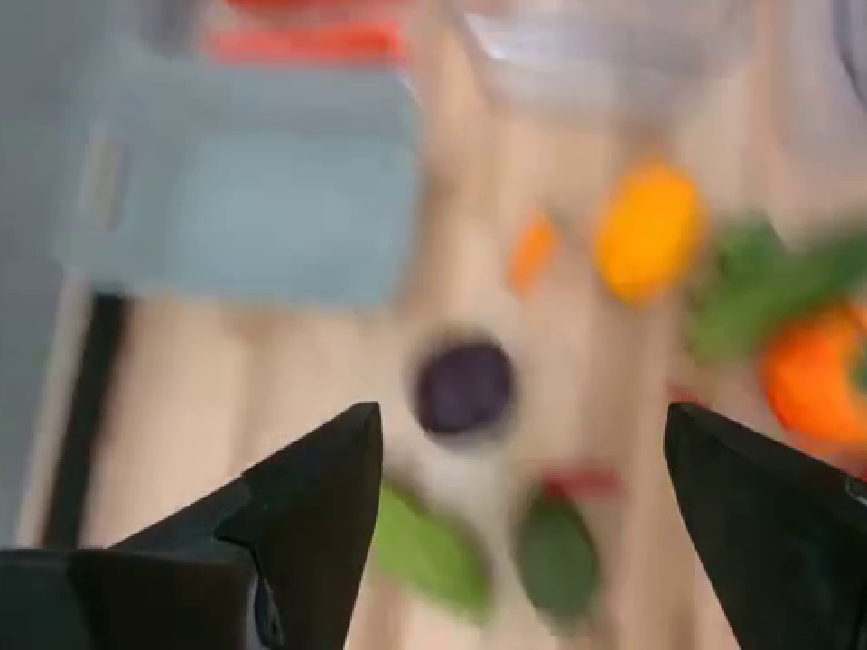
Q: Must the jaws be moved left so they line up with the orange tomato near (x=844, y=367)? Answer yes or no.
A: No.
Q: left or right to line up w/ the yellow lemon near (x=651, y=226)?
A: Right.
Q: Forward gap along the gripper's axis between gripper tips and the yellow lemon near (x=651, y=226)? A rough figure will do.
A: Around 9 inches.
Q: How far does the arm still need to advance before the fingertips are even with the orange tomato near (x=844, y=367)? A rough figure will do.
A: Around 7 inches.
